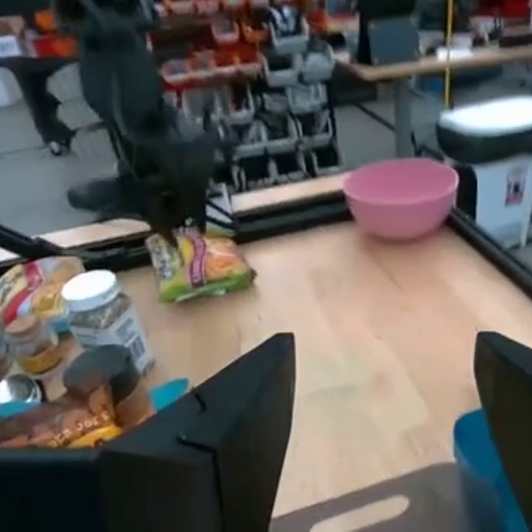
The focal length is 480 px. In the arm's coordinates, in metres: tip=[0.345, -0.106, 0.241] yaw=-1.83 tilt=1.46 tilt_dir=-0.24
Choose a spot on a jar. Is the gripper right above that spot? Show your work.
Jar: pixel (104, 316)
Where the gripper would land: below the image
Gap right in the image ≈ -0.226 m
Gap up in the image ≈ 0.255 m
Image right, in the arm's axes = (cos(yaw), sin(yaw)) = (cos(-1.83), sin(-1.83)) = (-0.256, -0.967)
Image up, in the arm's axes = (-sin(yaw), cos(yaw)) = (0.967, -0.256)
Move = gap right × image right + gap up × image up = -0.226 × (-0.256, -0.967) + 0.255 × (0.967, -0.256) = (0.304, 0.153) m
New position = tip + move = (0.345, -0.106) + (0.304, 0.153) = (0.649, 0.047) m
Distance to move = √(0.304² + 0.153²) = 0.340 m
Lined up (within 0.02 m)? 0.340 ≥ 0.02, so no
